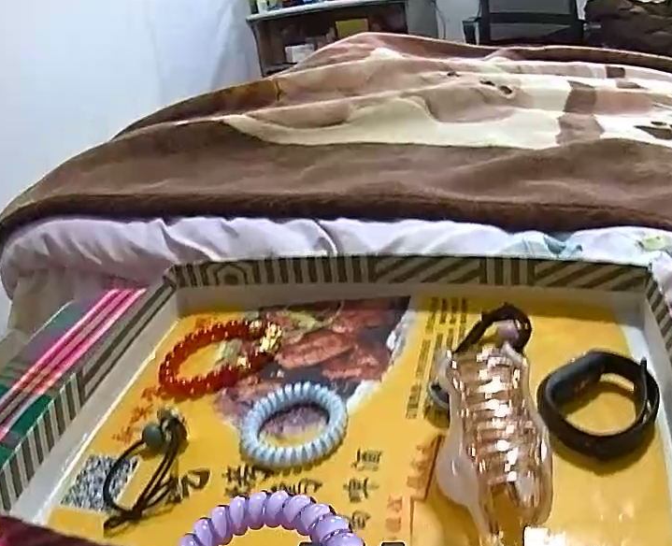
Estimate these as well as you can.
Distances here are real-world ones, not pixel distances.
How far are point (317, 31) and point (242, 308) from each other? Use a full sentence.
Point (317, 31) and point (242, 308) are 2415 mm apart.
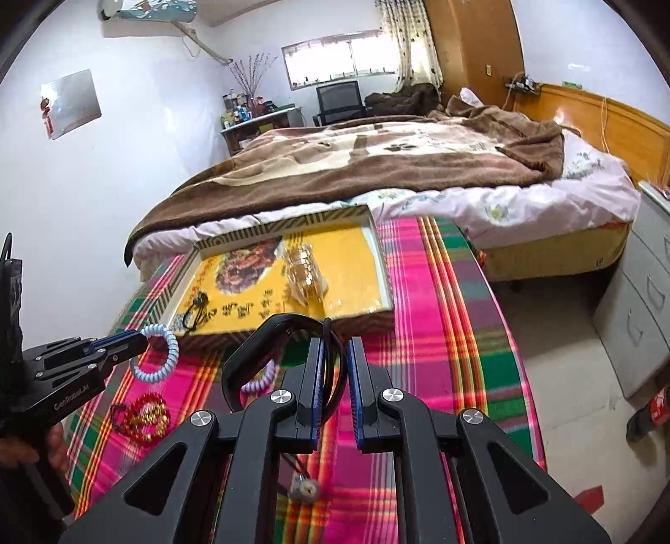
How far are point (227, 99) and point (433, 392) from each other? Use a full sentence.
Point (227, 99) and point (433, 392) are 3031 mm apart.
